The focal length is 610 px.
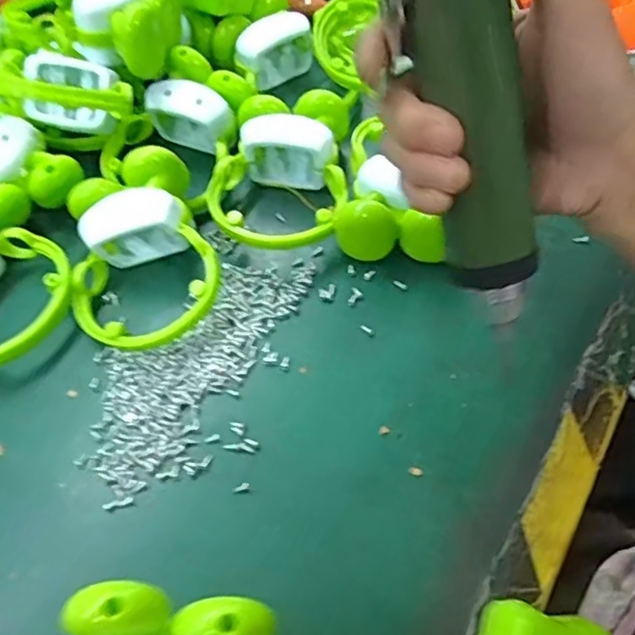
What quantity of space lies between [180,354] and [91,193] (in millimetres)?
127

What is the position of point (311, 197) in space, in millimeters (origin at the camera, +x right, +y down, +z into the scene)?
(-5, -90, 462)

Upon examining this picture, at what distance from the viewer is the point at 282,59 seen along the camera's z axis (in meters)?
0.52

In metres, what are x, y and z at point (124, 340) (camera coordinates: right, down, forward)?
(-0.123, 0.015, 0.391)

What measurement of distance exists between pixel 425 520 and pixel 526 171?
0.623 feet

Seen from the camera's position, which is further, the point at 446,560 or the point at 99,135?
the point at 99,135

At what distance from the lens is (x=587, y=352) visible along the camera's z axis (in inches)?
15.36

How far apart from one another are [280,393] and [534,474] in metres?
0.16

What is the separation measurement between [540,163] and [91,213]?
28.0 cm

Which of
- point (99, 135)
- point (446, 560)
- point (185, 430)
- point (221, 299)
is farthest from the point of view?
point (99, 135)

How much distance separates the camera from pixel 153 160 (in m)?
0.41

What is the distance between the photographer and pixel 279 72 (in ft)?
1.74

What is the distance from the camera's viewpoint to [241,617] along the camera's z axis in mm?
240

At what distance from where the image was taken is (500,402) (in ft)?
1.23

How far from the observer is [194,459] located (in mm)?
359

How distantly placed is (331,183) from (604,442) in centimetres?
24.4

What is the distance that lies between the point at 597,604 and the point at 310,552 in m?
0.15

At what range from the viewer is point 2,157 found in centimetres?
41.5

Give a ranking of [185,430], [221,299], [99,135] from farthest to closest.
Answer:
[99,135] > [221,299] > [185,430]

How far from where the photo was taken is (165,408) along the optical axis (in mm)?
376

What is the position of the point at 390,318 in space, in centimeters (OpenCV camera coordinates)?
(4.8, 0.1, 40.6)

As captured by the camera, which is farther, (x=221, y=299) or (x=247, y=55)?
(x=247, y=55)

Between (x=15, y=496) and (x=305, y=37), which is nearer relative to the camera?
(x=15, y=496)
